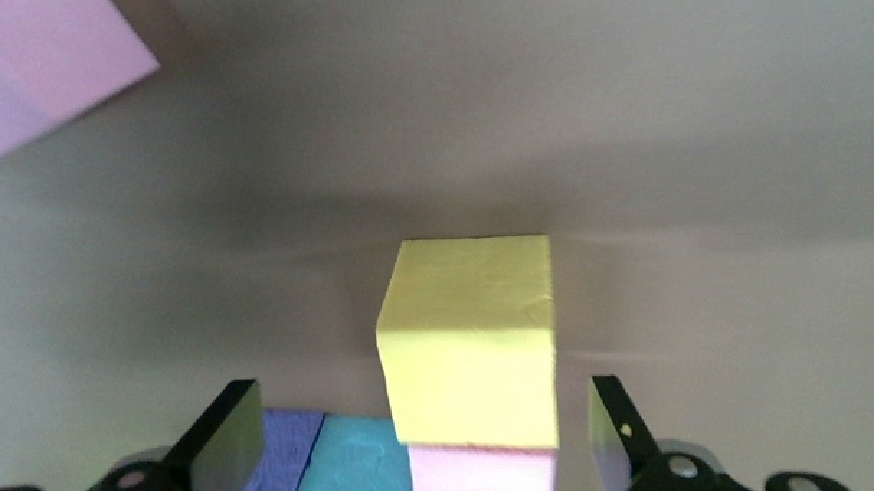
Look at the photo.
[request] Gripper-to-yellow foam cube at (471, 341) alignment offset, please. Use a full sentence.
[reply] Aligning the claw with the yellow foam cube at (471, 341) in the gripper's frame takes 1.3 centimetres to the right and 0.4 centimetres up.
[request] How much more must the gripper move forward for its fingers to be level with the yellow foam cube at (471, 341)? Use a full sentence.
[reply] The gripper's remaining advance to be level with the yellow foam cube at (471, 341) is 2.2 centimetres.
